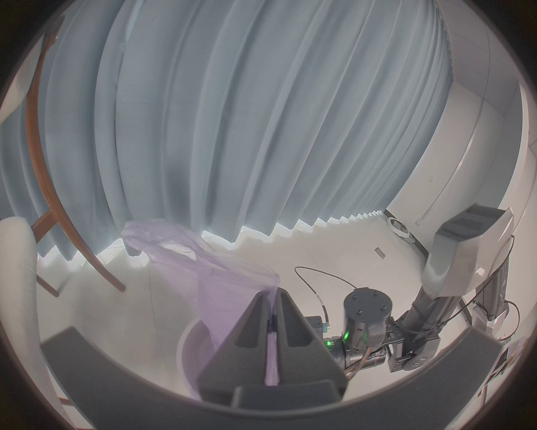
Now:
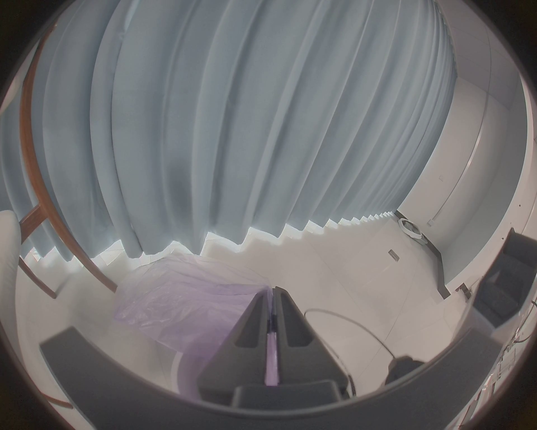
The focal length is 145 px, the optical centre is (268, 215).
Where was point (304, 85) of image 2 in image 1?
[296, 94]
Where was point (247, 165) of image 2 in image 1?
[240, 170]
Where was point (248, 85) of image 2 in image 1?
[243, 96]
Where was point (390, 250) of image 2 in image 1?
[377, 248]
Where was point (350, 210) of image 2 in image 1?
[338, 209]
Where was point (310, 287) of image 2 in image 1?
[299, 281]
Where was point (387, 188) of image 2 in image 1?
[375, 189]
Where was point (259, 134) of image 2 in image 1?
[253, 142]
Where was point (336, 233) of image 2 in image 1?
[325, 232]
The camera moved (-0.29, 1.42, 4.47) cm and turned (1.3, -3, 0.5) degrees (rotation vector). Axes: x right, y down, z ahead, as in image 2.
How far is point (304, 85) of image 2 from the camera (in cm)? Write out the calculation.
Same point in image 1: (296, 94)
Lens distortion: too large to triangulate
Depth by eye ≈ 36.2 cm
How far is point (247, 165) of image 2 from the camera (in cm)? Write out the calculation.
Same point in image 1: (240, 170)
Lens distortion: small
With the camera's turn undone = (240, 170) rotated by (-1.3, 3, -0.5) degrees = (248, 174)
Parallax in y = 174 - 165 = 9 px, too small to triangulate
Depth by eye ≈ 42.4 cm
